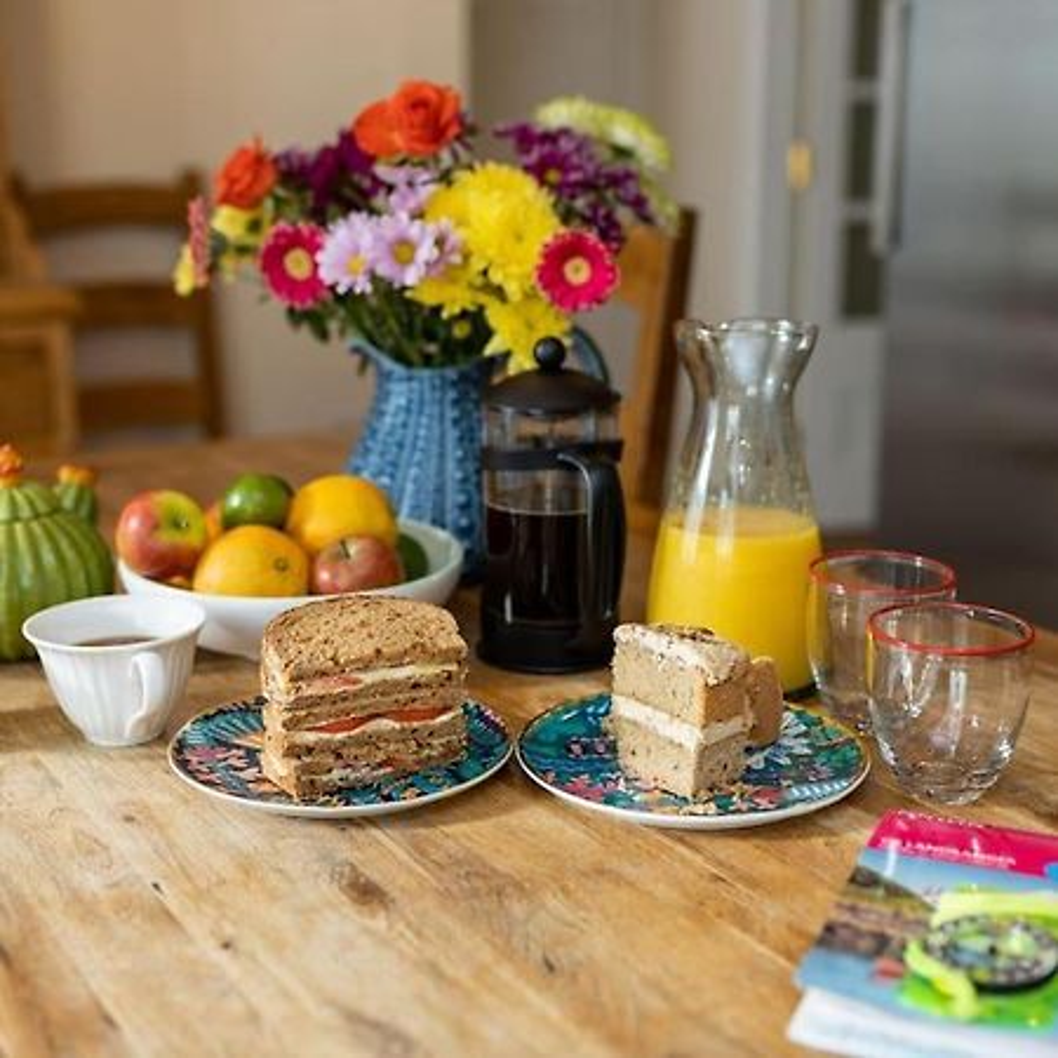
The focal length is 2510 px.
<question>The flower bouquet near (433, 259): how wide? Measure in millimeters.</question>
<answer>Something like 368 millimeters.</answer>
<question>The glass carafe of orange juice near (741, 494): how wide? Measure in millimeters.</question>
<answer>Something like 93 millimeters.</answer>
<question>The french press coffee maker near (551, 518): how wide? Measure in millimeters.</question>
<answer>Something like 96 millimeters.</answer>
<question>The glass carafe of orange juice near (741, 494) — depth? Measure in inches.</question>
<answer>Roughly 68.0 inches.</answer>
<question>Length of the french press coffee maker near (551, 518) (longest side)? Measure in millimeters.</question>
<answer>It comes to about 230 millimeters.</answer>
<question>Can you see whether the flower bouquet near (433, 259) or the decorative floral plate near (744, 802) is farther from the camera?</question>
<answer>The farther one is the flower bouquet.</answer>
